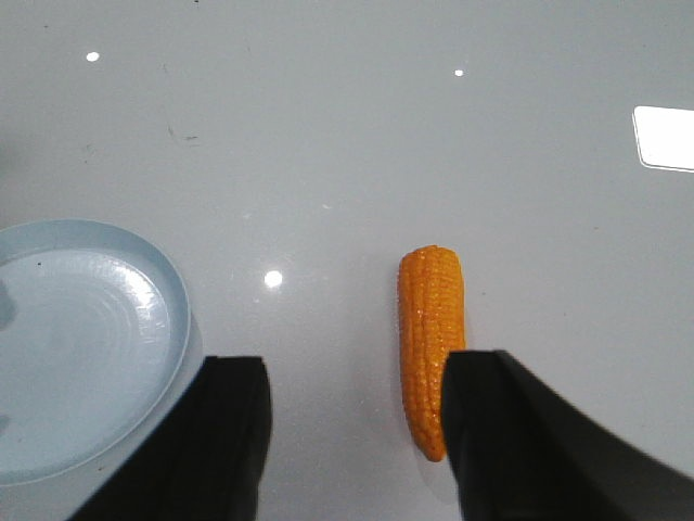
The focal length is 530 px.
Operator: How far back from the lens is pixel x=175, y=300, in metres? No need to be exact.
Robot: approx. 0.39 metres
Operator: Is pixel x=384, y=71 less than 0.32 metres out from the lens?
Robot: no
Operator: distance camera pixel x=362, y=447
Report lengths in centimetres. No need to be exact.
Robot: approx. 33 centimetres
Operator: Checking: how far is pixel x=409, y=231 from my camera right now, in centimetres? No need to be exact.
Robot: approx. 42 centimetres
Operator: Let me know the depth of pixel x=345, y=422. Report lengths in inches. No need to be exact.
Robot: approx. 13 inches
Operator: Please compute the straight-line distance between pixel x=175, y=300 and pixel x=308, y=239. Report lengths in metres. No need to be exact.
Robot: approx. 0.11 metres
